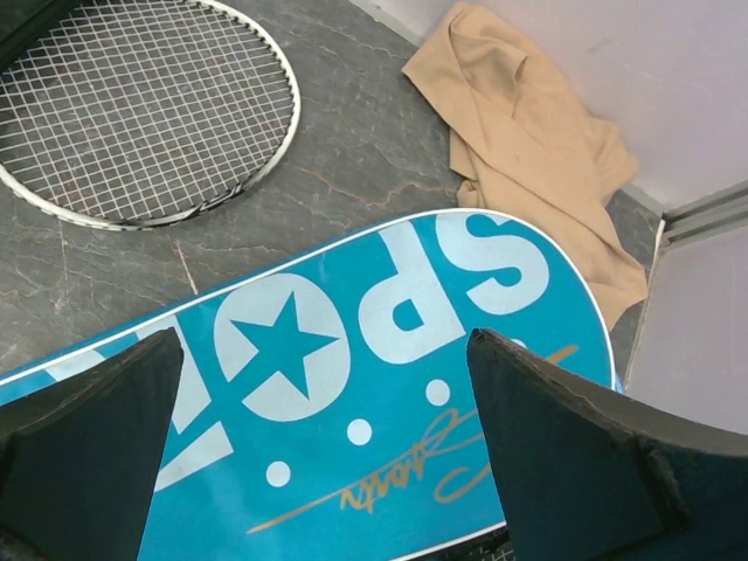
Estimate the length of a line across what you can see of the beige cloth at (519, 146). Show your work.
Actual span ≈ 29.6 cm
Edge pixels: (421, 46), (644, 274)
Apparent span = √((644 − 421)² + (274 − 46)²) = 319 px
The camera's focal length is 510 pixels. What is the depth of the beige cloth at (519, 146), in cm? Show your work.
Distance = focal length × actual span / apparent span = 510 × 29.6 / 319 = 47.3 cm
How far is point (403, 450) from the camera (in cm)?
35.3
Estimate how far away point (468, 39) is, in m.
0.432
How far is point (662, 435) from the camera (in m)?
0.071
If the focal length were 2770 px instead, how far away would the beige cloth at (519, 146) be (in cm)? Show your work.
Distance = focal length × actual span / apparent span = 2770 × 29.6 / 319 = 257.0 cm
